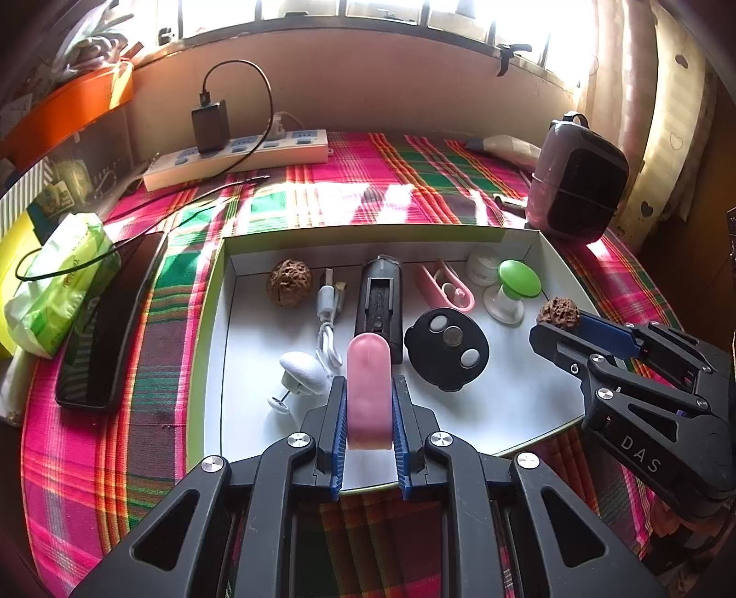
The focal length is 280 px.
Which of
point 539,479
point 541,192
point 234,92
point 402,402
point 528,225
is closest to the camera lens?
point 539,479

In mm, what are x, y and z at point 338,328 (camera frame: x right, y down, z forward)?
(-17, 10, 167)

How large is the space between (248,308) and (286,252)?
44mm

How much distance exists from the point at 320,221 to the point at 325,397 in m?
0.152

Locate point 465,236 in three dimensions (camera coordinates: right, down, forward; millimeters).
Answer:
(72, -55, 194)

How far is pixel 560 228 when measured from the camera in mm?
244

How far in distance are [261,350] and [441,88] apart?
1.725 ft

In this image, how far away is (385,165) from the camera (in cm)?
32.5

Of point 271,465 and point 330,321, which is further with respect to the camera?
point 330,321

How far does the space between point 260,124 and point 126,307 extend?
39.8cm

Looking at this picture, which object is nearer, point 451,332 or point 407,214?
point 451,332

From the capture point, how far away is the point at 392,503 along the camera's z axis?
111mm

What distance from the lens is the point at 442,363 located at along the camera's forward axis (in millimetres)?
142

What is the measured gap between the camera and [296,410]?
134 millimetres

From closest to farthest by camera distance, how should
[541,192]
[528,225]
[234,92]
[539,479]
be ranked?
[539,479]
[541,192]
[528,225]
[234,92]

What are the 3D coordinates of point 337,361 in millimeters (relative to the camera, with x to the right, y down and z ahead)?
(-15, 25, 141)

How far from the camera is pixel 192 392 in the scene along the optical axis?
99 mm

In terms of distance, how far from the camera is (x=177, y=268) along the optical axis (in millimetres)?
188

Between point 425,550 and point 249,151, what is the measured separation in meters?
0.396

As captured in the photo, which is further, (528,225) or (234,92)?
(234,92)

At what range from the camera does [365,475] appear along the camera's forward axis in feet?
0.385

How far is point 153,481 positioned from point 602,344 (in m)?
0.267

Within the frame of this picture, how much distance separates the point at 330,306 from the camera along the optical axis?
0.157 m
